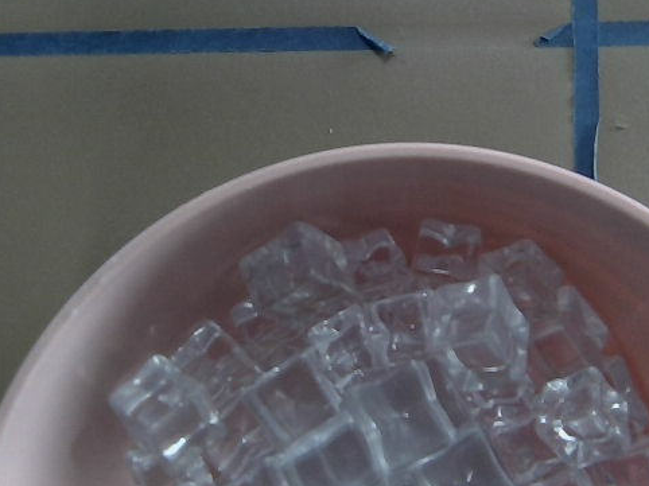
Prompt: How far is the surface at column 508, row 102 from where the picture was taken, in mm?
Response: 241 mm.

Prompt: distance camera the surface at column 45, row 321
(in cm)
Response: 25.7 cm.

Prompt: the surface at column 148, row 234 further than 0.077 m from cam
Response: Yes.

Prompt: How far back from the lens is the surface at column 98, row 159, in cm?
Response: 25.9 cm.

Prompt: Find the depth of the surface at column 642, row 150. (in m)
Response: 0.234 m.

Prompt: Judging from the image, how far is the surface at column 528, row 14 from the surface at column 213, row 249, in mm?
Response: 162 mm.

